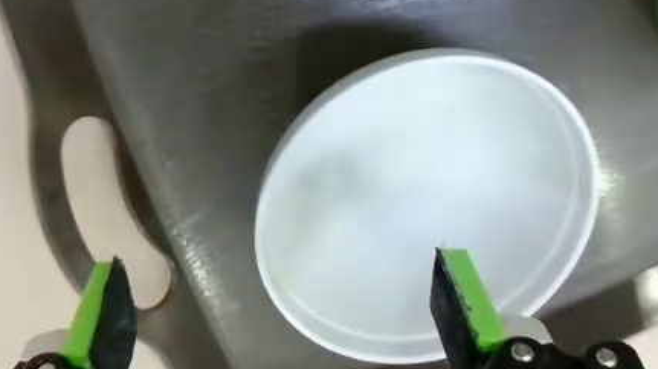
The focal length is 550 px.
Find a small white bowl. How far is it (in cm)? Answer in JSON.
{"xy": [435, 147], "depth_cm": 20.8}
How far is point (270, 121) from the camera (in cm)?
20.9
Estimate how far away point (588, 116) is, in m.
0.224
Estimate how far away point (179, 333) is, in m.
0.225
